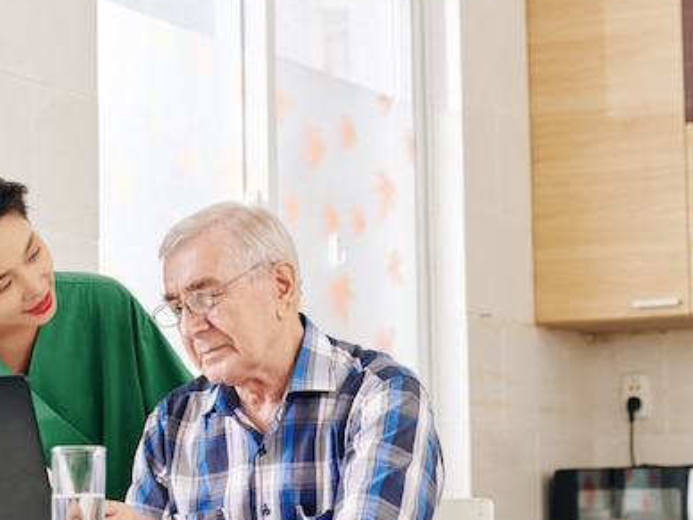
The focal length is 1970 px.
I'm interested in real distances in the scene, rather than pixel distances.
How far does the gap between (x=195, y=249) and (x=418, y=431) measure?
0.39 m

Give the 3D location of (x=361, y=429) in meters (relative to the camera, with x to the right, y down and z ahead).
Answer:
(0.02, 0.22, 2.59)

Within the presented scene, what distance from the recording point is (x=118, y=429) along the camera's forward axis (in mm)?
2973

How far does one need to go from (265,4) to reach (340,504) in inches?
73.5

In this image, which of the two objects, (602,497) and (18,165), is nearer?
(18,165)

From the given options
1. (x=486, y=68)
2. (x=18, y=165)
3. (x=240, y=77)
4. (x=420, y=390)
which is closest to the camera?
(x=420, y=390)

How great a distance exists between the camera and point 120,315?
9.98ft

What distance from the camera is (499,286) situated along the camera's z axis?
496 centimetres

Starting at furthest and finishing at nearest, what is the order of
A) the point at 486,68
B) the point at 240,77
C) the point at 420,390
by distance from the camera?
the point at 486,68, the point at 240,77, the point at 420,390

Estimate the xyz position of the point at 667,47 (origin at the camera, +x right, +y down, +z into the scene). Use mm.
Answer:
(810, -537, 5006)

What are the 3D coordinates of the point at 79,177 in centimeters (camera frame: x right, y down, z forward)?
(-46, -14, 342)

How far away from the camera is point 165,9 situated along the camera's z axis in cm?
392

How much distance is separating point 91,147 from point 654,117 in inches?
77.6

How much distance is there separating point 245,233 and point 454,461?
85.4 inches

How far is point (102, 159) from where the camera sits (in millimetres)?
3705

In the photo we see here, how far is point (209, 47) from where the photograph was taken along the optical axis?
13.4ft

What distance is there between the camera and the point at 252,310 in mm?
2655

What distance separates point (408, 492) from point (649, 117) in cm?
270

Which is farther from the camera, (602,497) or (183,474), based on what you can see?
(602,497)

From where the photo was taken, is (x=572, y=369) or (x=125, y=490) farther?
(x=572, y=369)

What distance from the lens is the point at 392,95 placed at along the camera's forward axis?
189 inches

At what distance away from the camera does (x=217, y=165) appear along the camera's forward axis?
13.5ft

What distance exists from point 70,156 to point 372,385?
978mm
